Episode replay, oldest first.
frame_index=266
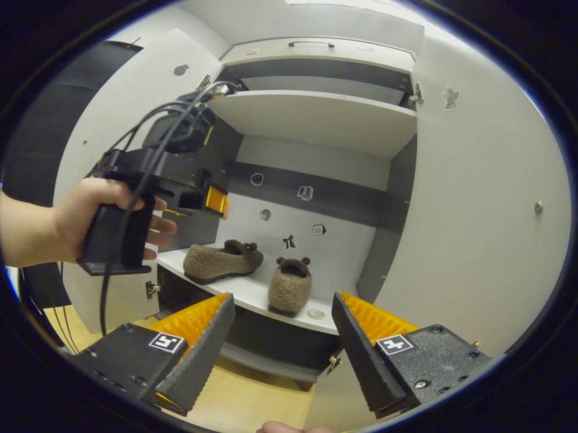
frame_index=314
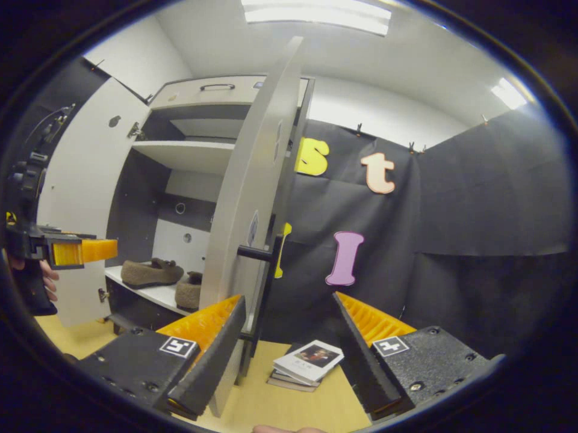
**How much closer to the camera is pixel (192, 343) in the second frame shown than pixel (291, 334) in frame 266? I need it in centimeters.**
40.1 centimeters

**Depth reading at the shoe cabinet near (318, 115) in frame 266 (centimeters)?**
35.3 centimeters

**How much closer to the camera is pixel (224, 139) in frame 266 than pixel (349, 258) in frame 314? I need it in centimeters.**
31.1 centimeters

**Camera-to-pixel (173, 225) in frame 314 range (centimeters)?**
64.5 centimeters

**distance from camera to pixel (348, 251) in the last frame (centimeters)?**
83.8 centimeters

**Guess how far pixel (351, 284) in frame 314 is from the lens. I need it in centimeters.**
81.3 centimeters

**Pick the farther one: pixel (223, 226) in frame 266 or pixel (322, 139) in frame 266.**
pixel (223, 226) in frame 266

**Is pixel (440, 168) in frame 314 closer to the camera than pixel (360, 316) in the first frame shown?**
no

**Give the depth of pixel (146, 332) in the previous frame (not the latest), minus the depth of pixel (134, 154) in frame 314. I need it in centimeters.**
-37.2 centimeters

